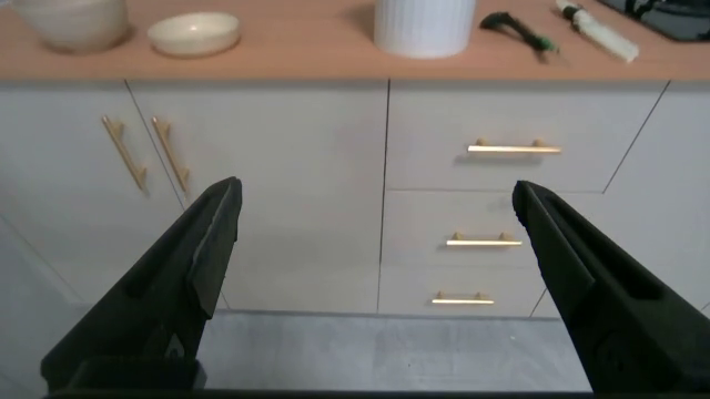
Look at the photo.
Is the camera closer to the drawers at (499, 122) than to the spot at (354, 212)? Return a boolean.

True

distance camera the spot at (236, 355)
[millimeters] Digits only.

951

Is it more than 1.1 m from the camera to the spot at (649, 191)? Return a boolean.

False

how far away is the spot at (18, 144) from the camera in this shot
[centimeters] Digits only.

59.0

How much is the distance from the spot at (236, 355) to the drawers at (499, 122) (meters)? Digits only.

0.847

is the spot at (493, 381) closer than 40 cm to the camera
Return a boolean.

False

